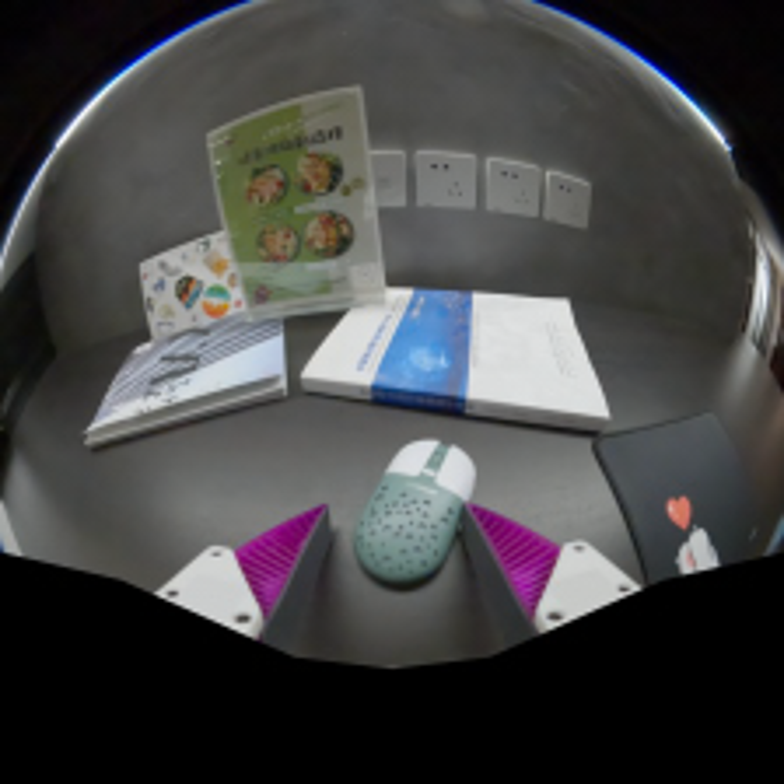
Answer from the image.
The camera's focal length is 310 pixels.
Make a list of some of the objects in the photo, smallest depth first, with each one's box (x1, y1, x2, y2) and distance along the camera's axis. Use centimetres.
1. white wall socket: [158, 546, 262, 637], 7.1 cm
2. green and white computer mouse: [354, 441, 476, 584], 14.8 cm
3. green menu in clear stand: [206, 88, 385, 318], 29.6 cm
4. white and blue book: [301, 287, 609, 430], 30.8 cm
5. gray paperback book: [84, 315, 287, 448], 32.9 cm
6. white wall socket: [371, 150, 406, 206], 34.4 cm
7. white wall socket: [542, 172, 592, 228], 35.2 cm
8. white wall socket: [486, 158, 542, 217], 35.5 cm
9. white wall socket: [416, 150, 476, 210], 35.7 cm
10. white patterned card: [140, 231, 245, 340], 40.7 cm

